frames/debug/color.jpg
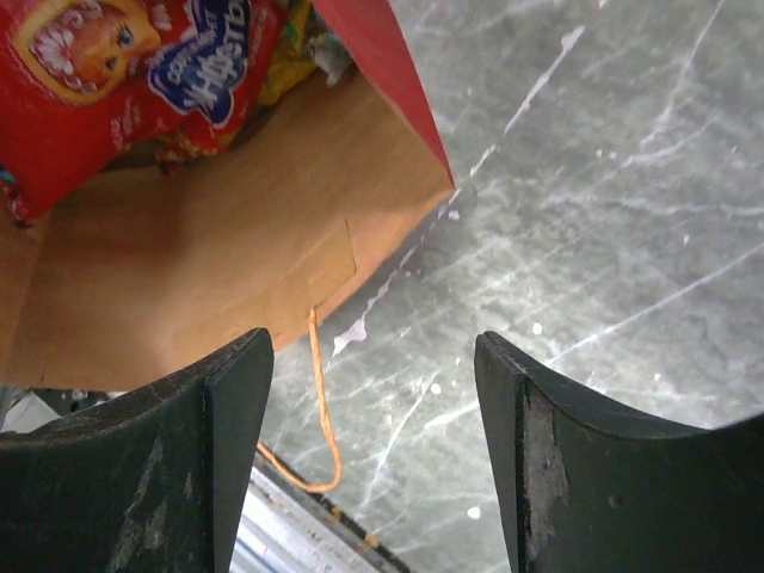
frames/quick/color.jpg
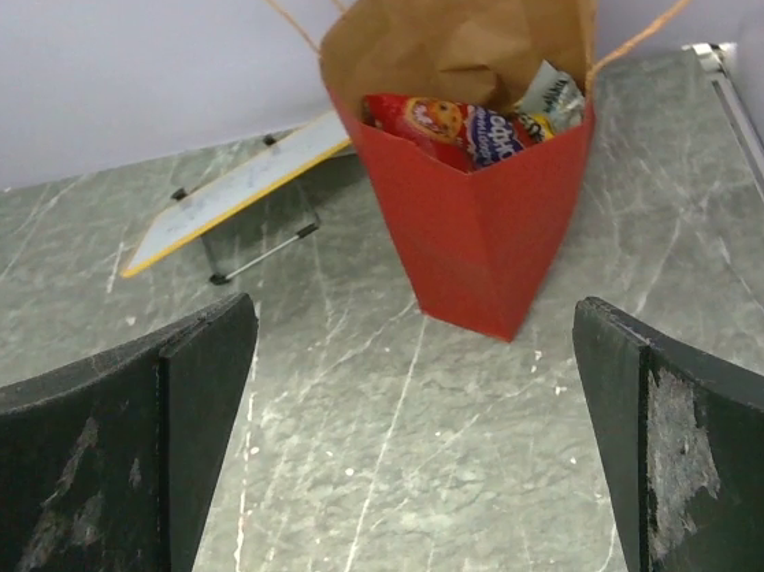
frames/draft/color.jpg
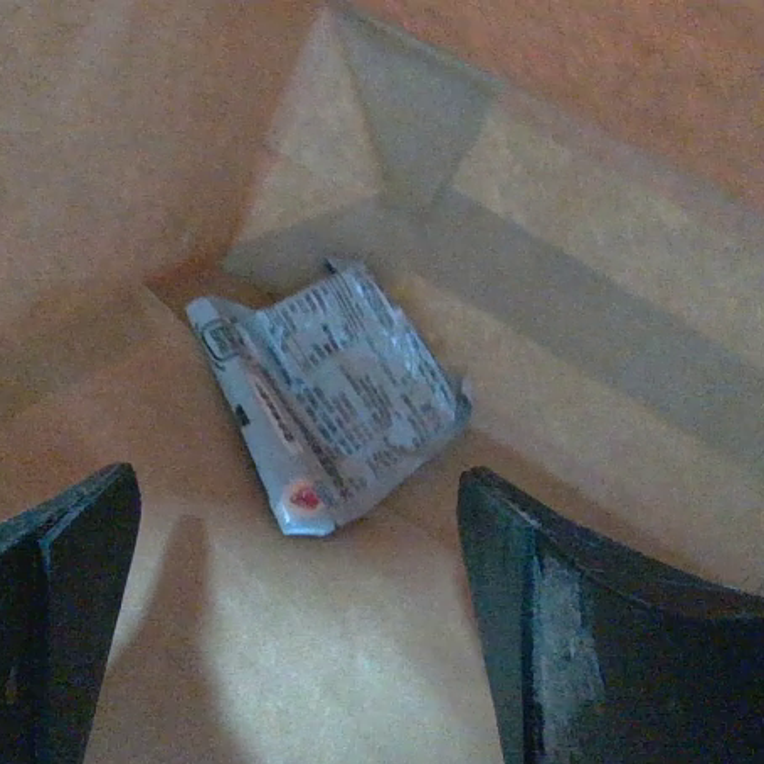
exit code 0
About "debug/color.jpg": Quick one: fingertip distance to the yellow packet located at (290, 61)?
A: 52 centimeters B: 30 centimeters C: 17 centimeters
B
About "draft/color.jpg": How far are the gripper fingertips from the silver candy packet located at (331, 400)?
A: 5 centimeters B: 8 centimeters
B
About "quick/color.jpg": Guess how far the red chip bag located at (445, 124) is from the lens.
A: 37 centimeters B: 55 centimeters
B
